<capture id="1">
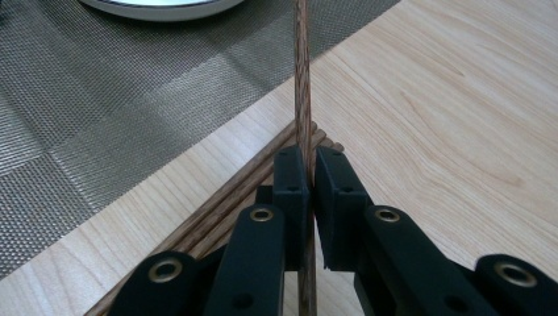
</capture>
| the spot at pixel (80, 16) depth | 8.4 inches. |
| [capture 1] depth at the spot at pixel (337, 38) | 9.1 inches. |
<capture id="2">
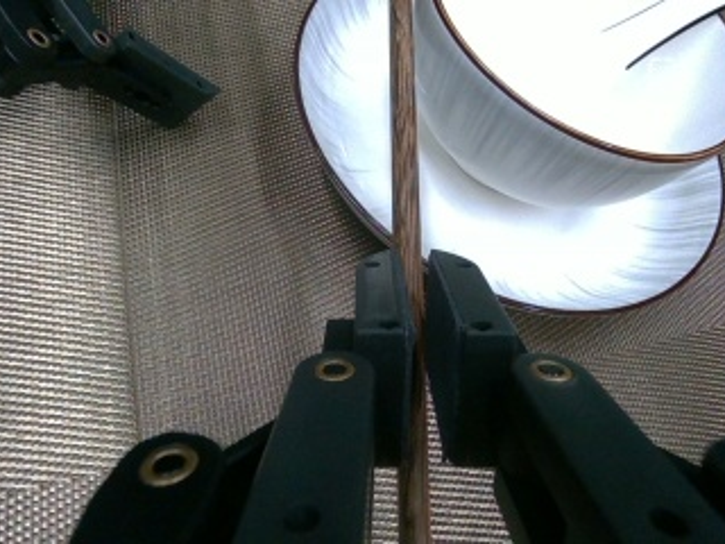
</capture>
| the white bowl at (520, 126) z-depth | 5.4 inches. |
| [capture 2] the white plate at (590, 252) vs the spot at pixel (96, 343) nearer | The spot at pixel (96, 343). |
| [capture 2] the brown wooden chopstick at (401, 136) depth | 4.4 inches. |
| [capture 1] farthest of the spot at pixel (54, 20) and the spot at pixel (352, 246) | The spot at pixel (54, 20). |
